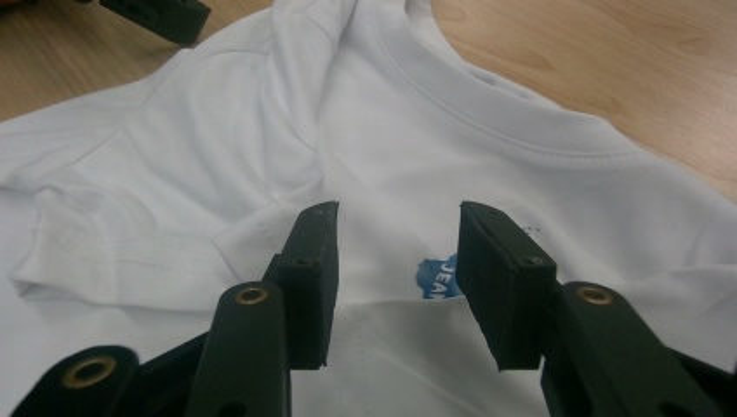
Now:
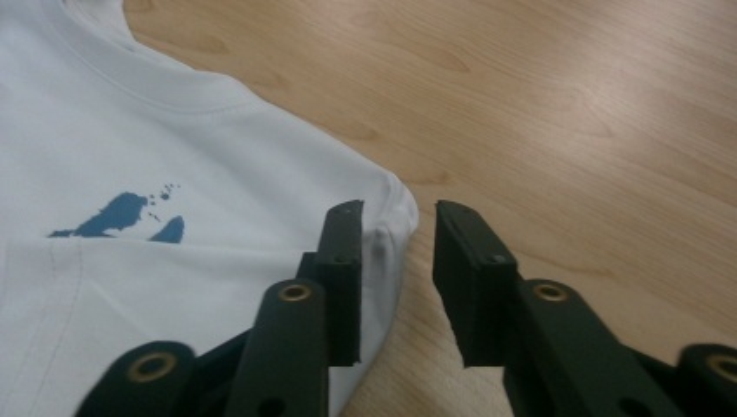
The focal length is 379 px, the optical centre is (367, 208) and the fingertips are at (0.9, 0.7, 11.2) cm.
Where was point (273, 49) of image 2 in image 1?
[601, 70]
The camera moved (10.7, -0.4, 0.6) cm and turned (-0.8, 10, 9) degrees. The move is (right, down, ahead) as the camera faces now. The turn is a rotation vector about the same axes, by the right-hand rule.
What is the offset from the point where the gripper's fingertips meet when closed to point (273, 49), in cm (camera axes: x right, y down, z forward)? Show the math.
Match in image 1: (601, 70)
Lens distortion: small
Corrected for the turn = (601, 70) rotated by (0.8, -10, -9) degrees = (497, 48)
Shift in x = 497 - 273 = 224 px
Pixels from centre = 497 - 367 = 130 px
Depth = (focal length * move right - pixels from centre * move ahead) / shift = (379 * 10.7 - 130 * 0.6) / 224 = (4055.3 - 78) / 224 = 3977.3 / 224 = 17.8 cm
Right of the camera = (x - centre x) * depth / focal length = (273 - 367) * 17.8 / 379 = -4.4 cm
Down from the camera = (y - centre y) * depth / focal length = (49 - 208) * 17.8 / 379 = -7.5 cm
From the fingertips = (right, down, depth) - fingertips = (-4.4, -7.5, 17.8) - (0.9, 0.7, 11.2) = (-5.3, -8.2, 6.6) cm
Between the fingers? no
